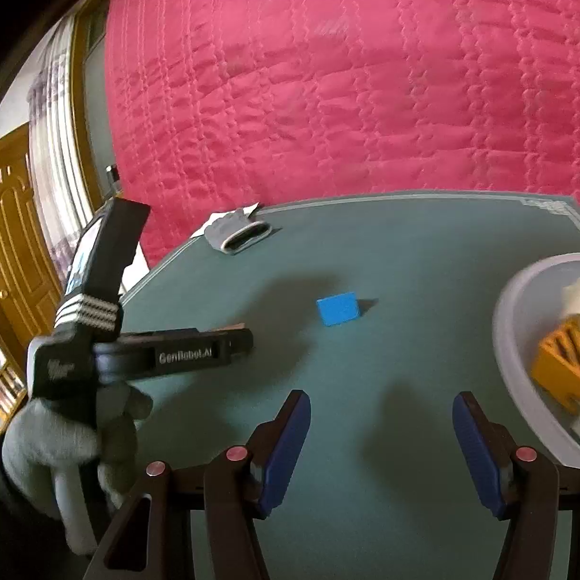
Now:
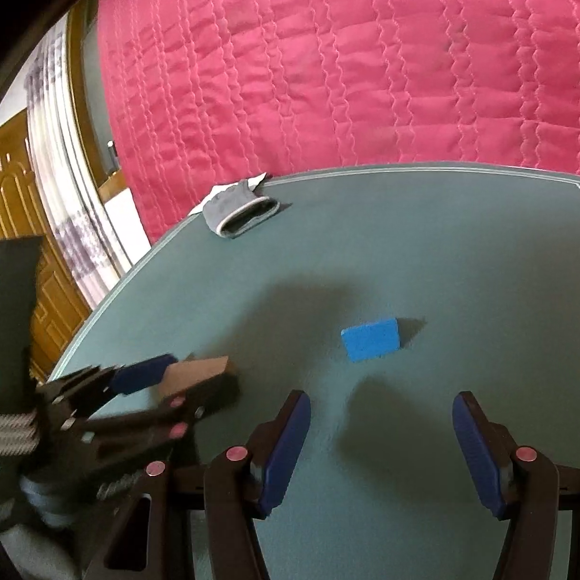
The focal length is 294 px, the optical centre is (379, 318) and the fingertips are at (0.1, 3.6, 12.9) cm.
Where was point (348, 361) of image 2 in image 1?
[323, 326]
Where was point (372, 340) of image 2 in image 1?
[339, 307]
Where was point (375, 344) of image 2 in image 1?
[342, 311]
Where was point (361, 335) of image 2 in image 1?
[332, 304]
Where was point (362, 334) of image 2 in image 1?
[332, 302]
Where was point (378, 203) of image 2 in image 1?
[351, 225]
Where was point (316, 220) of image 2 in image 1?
[302, 238]
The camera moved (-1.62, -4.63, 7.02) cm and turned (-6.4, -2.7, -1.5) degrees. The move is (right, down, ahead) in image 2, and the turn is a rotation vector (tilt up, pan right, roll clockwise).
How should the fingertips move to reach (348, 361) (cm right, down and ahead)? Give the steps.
In image 1: (323, 326)
Lens distortion: small
With the camera's turn undone = (323, 326) rotated by (6.4, 2.7, 1.5) degrees = (337, 292)
Disparity in y = 292 - 361 = -69 px
Pixels from centre = 292 - 318 = -26 px
Depth = (focal length * move down - pixels from centre * move ahead) / disparity = (294 * (-4.63) - (-26) * 7.02) / (-69) = (-1361.22 - (-182.52)) / (-69) = -1178.7 / (-69) = 17.1 cm
Right of the camera = (x - centre x) * depth / focal length = (348 - 379) * 17.1 / 294 = -1.8 cm
Down from the camera = (y - centre y) * depth / focal length = (361 - 318) * 17.1 / 294 = 2.5 cm
From the fingertips = (right, down, depth) - fingertips = (-1.8, 2.5, 17.1) - (0.1, 3.6, 12.9) = (-1.9, -1.1, 4.2) cm
Would the fingertips close on that exact spot? no
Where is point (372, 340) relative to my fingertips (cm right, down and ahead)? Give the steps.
In image 1: (339, 307)
Lens distortion: small
With the camera's turn undone = (339, 307) rotated by (6.4, 2.7, 1.5) degrees = (353, 273)
Disparity in y = 273 - 340 = -67 px
Pixels from centre = 273 - 318 = -45 px
Depth = (focal length * move down - pixels from centre * move ahead) / disparity = (294 * (-4.63) - (-45) * 7.02) / (-67) = (-1361.22 - (-315.9)) / (-67) = -1045.32 / (-67) = 15.6 cm
Right of the camera = (x - centre x) * depth / focal length = (372 - 379) * 15.6 / 294 = -0.4 cm
Down from the camera = (y - centre y) * depth / focal length = (340 - 318) * 15.6 / 294 = 1.2 cm
From the fingertips = (right, down, depth) - fingertips = (-0.4, 1.2, 15.6) - (0.1, 3.6, 12.9) = (-0.5, -2.4, 2.7) cm
Would the fingertips close on that exact spot? no
